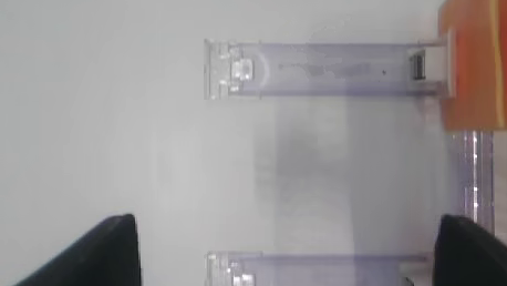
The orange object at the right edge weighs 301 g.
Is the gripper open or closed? The gripper is open, with its two dark fingers set wide apart.
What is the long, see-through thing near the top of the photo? It is a clear plastic strip or channel with fittings at both ends.
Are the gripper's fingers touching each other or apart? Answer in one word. Apart
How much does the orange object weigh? 301 g
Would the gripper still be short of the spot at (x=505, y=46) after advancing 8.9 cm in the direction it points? Yes
